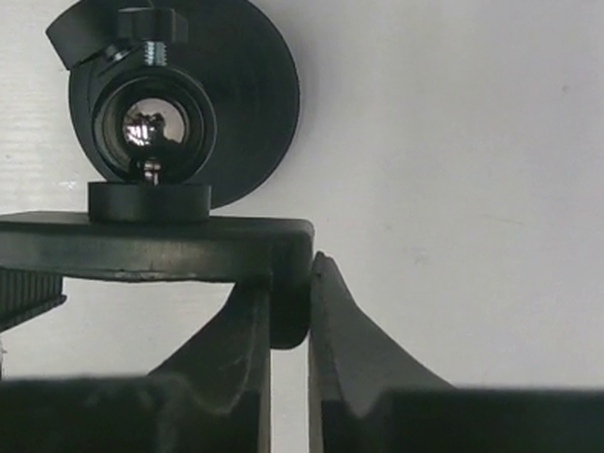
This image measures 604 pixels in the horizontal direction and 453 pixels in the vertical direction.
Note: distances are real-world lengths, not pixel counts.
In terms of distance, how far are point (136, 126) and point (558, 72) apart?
0.841ft

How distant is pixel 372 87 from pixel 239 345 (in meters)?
0.235

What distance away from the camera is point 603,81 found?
1.038 feet

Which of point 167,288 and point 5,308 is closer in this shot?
point 5,308

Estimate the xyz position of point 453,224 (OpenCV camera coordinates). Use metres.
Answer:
(0.082, -0.001, 0.325)

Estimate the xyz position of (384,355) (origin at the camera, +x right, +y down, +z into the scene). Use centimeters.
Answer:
(1.2, 1.9, 8.7)

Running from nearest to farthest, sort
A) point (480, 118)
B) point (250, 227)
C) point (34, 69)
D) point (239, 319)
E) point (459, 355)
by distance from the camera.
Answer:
point (239, 319), point (250, 227), point (34, 69), point (480, 118), point (459, 355)

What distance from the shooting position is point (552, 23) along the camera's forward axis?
307 millimetres

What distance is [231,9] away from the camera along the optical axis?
28.1 cm

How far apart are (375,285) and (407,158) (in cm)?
7.1

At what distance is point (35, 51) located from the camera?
11.19 inches

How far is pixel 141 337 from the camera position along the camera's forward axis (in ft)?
1.052

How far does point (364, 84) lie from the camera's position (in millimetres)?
304

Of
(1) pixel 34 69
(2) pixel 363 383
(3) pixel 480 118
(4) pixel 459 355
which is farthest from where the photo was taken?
(4) pixel 459 355

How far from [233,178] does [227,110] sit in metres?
0.033

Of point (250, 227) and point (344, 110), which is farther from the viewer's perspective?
point (344, 110)

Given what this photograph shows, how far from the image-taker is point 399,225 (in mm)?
322

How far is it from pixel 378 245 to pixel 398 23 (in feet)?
0.380

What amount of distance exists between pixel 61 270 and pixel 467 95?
0.243 meters

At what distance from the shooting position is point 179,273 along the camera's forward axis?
12.2 centimetres

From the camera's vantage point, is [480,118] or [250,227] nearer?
[250,227]

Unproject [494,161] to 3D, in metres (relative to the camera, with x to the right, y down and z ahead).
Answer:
(0.103, -0.035, 0.319)

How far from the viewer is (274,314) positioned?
0.122 meters
